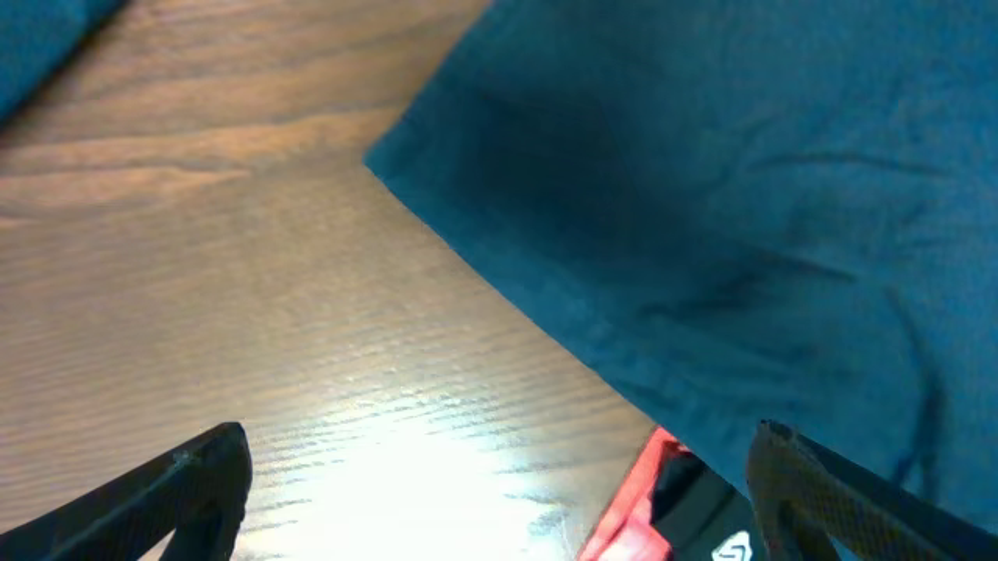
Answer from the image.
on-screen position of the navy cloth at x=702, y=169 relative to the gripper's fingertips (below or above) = above
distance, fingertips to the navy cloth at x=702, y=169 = 7 in
